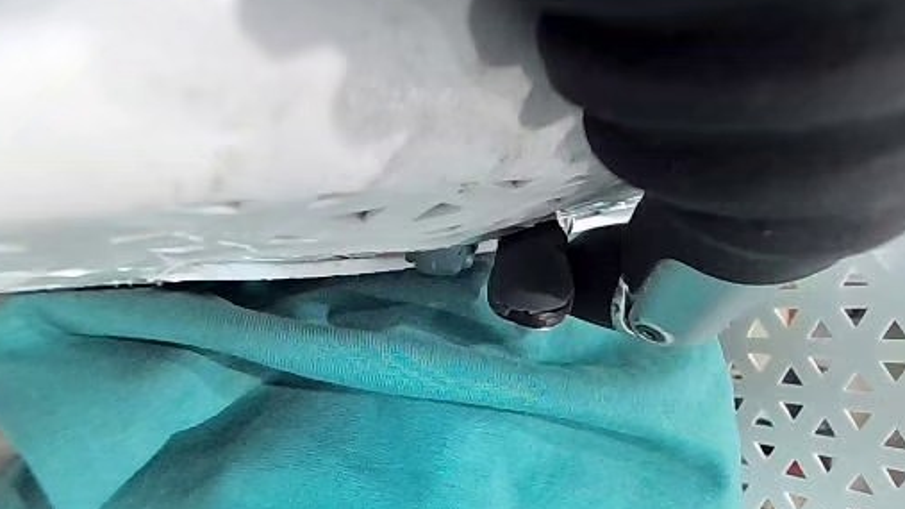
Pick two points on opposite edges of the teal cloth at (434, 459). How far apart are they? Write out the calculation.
Actual size: about 14.5 cm
Edge pixels: (22, 459), (738, 459)
Apparent size = 738 - 22 = 716 px
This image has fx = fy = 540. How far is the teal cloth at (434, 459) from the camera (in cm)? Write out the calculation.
Depth = focal length * actual size / apparent size = 540 * 14.5 / 716 = 10.9 cm
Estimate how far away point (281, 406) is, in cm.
10.9
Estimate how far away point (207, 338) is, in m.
0.104
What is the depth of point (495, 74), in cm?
6.1
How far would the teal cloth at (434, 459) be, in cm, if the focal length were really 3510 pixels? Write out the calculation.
Depth = focal length * actual size / apparent size = 3510 * 14.5 / 716 = 71.1 cm
